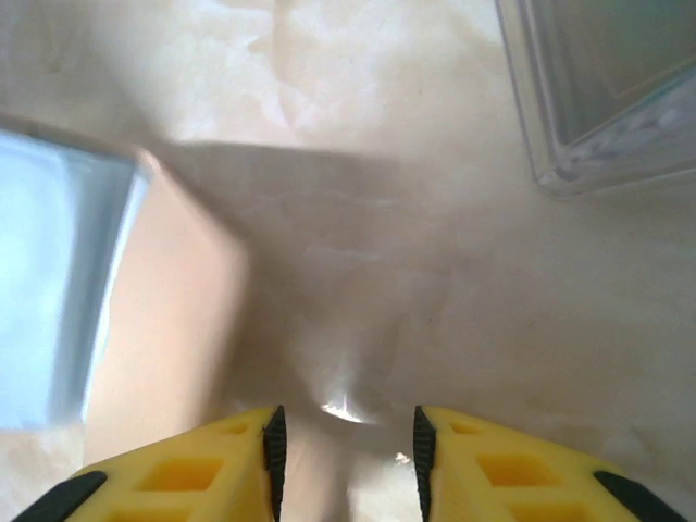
How far into the scene is the surface at 213,386, counting from the camera?
12.5 cm.
how much deeper in the frame is the surface at 320,383 than the surface at 613,123
3.3 cm.
Please tell me the depth of the surface at 548,315 as seen from the camera.
8.2 cm.
Order the surface at 335,349 and the surface at 669,413 by distance to the camera: which is closest?
The surface at 669,413.
Tell me the distance between the surface at 613,123 and the surface at 669,413.
5.2 cm.
Find the distance between the surface at 557,150 and the camera.
7.9 cm.
